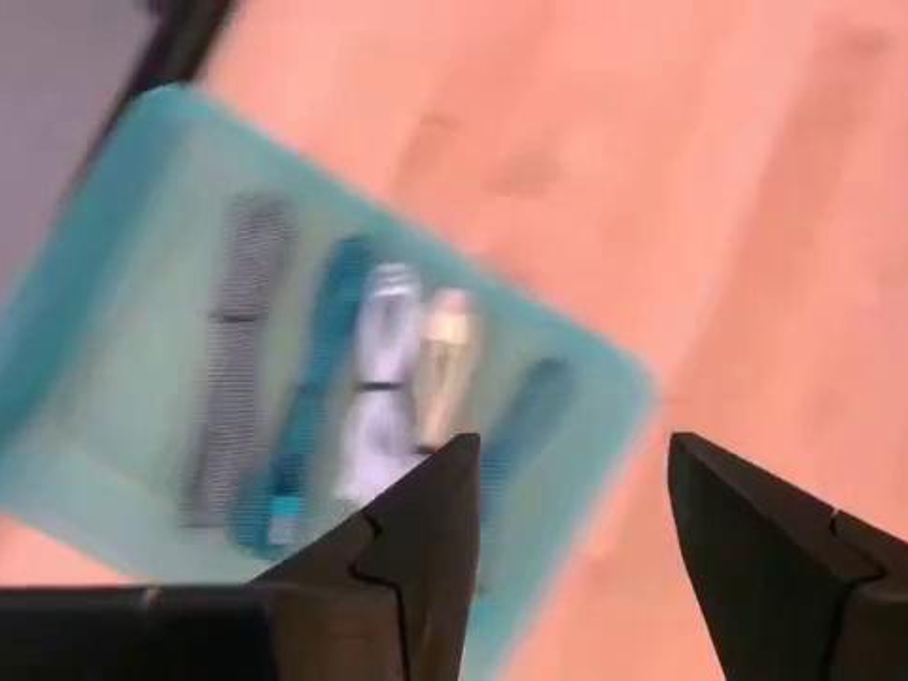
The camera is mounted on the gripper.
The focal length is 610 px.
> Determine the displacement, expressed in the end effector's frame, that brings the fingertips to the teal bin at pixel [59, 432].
left 241 millimeters / down 89 millimeters / forward 175 millimeters
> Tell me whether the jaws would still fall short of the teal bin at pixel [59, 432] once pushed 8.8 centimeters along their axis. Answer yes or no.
yes
